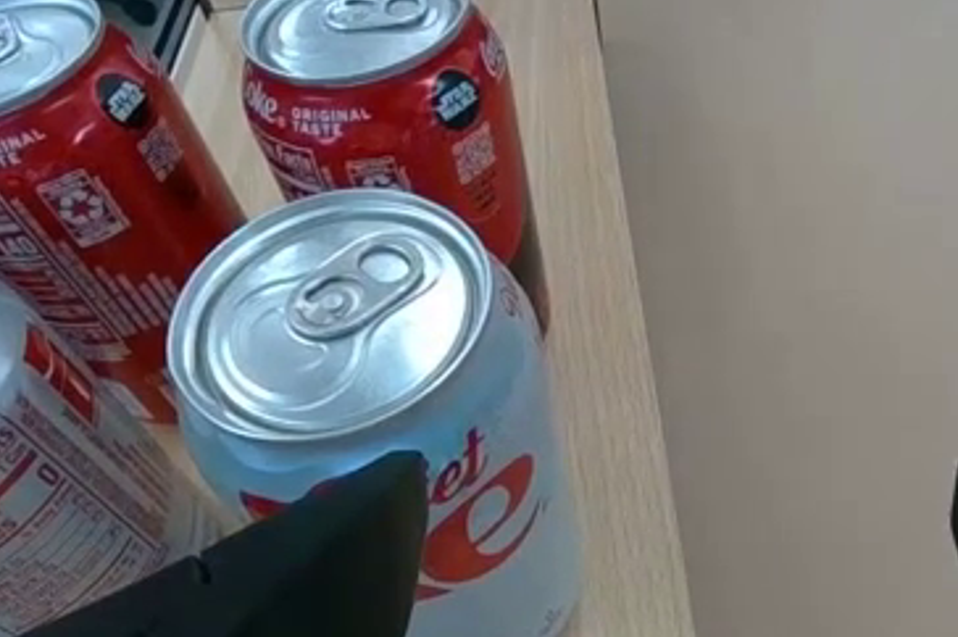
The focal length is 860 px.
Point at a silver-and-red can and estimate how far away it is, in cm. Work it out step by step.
Position in the image: (380, 106)
Edge pixels: (275, 169), (516, 127)
Span in the image = sqrt((516 - 275)^2 + (169 - 127)^2) = 245 px
Physical span ≈ 6.2 cm
Distance = focal length * physical span / span in the image = 860 * 6.2 / 245 = 21.8 cm
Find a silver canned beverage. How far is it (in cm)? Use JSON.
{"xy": [356, 340], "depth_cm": 14.7}
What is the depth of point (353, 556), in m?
0.084
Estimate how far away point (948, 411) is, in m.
0.313
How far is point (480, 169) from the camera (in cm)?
22.4
